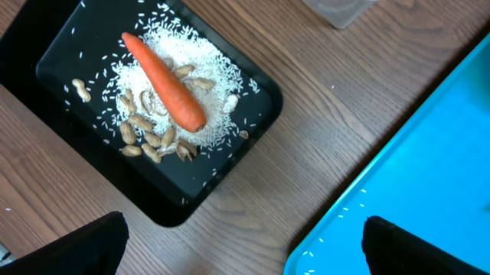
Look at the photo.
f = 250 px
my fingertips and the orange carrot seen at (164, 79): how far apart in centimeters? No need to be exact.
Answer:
Approx. 19 centimetres
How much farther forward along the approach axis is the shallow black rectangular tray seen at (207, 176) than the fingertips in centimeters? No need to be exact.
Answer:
Approx. 16 centimetres
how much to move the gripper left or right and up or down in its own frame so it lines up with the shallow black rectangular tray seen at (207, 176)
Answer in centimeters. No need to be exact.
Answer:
4 centimetres left and 9 centimetres down
